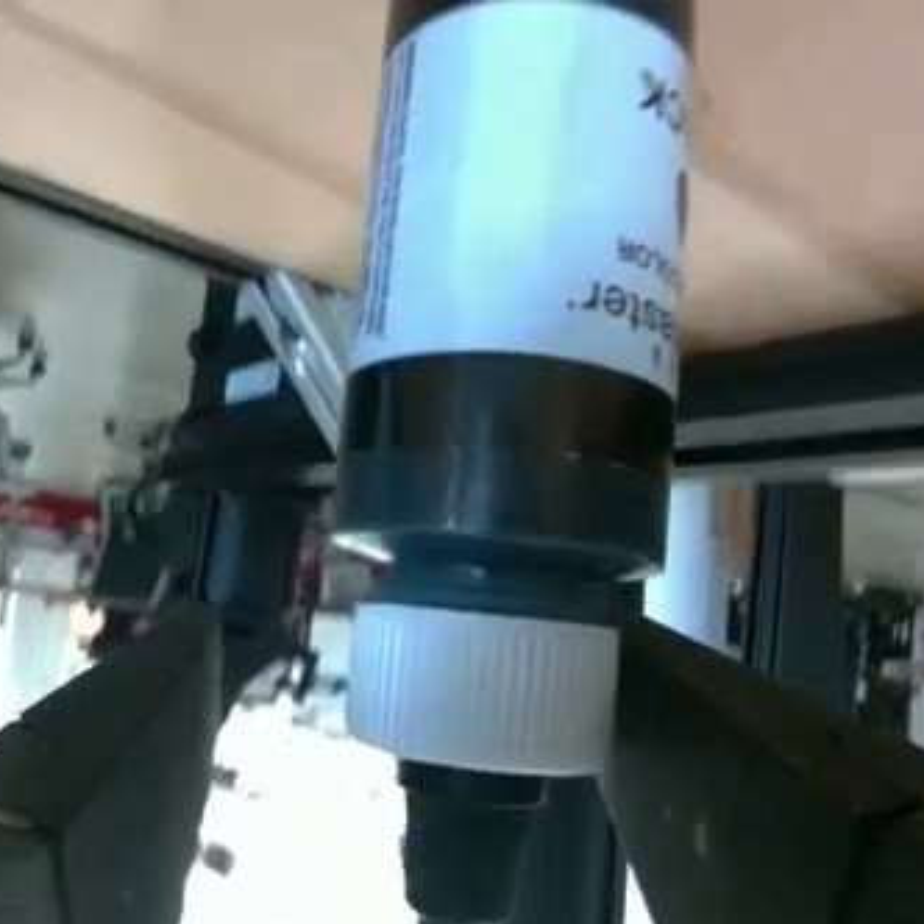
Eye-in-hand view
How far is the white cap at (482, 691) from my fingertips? 0.026 meters
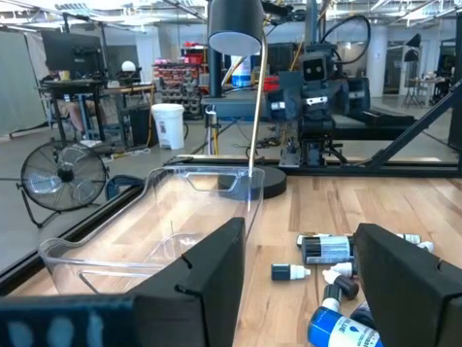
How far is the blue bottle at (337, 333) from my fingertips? 0.190 meters
